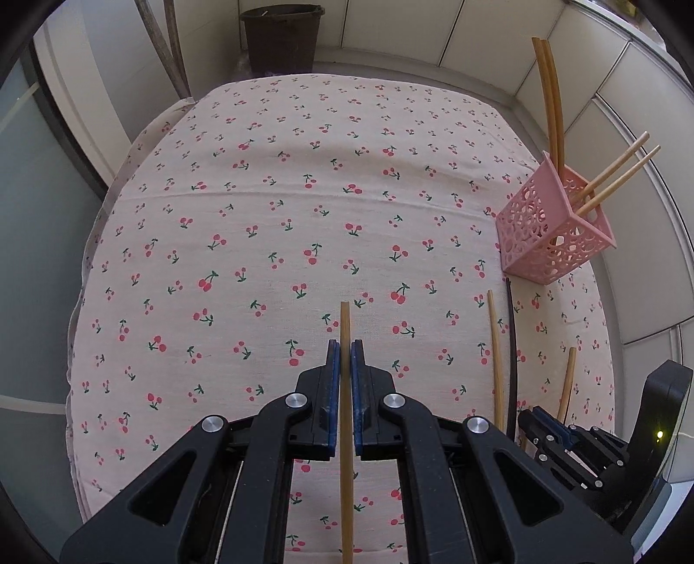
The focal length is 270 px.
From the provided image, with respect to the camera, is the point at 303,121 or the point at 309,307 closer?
the point at 309,307

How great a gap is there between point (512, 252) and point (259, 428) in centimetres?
24.3

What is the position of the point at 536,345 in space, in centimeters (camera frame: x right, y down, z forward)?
(18.3, 6.0, 20.5)

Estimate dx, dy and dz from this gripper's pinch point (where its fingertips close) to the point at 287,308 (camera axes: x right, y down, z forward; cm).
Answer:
(-4.3, -1.7, 6.1)

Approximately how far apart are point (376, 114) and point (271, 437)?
338 millimetres

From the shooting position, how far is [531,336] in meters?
0.208

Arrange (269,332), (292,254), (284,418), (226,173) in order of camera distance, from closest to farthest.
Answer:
(284,418) → (269,332) → (292,254) → (226,173)

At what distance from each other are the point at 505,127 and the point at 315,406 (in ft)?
1.552

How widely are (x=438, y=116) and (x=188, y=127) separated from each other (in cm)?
33.6

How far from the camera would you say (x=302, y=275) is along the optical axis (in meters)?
0.203

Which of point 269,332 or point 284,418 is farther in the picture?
point 269,332

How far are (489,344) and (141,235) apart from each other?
1.087ft

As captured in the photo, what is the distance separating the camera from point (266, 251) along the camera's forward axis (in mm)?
206

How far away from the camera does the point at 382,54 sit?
76.9 centimetres

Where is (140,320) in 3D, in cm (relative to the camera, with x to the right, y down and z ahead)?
(-17.0, 3.1, 17.1)

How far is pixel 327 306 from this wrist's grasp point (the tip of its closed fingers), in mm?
69

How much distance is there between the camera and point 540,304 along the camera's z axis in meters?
0.222

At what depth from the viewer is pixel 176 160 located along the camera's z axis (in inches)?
9.26

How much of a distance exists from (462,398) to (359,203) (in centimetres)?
18.8

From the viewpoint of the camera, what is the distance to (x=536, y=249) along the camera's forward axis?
18.5 cm

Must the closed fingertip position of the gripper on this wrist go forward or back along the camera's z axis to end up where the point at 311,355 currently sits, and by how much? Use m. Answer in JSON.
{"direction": "forward", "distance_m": 0.051}

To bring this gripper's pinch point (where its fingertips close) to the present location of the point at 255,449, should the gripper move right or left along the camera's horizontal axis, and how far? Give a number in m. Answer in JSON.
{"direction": "left", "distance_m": 0.023}

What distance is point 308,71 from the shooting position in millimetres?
683

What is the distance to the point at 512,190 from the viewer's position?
26.5cm

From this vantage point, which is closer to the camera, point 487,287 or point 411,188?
point 487,287

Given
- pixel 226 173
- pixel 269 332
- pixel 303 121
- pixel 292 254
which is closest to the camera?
pixel 269 332

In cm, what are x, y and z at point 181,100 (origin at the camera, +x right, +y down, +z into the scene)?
(-26.9, -29.8, 29.7)
